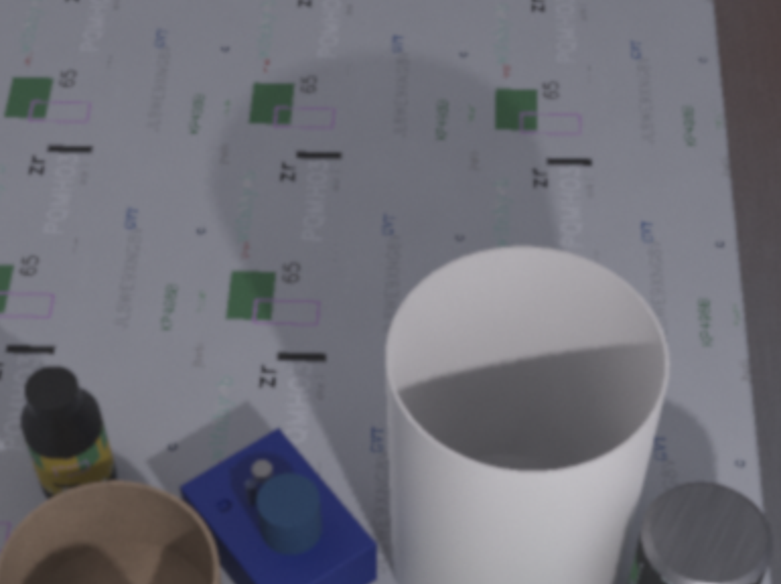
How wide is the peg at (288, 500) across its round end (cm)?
3
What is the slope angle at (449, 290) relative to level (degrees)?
90
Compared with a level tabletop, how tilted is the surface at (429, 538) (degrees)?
89
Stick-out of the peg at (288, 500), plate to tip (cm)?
3
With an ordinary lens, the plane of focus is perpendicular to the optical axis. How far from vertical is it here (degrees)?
51
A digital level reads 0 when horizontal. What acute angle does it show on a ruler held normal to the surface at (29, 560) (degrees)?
4
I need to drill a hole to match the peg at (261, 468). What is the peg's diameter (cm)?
1
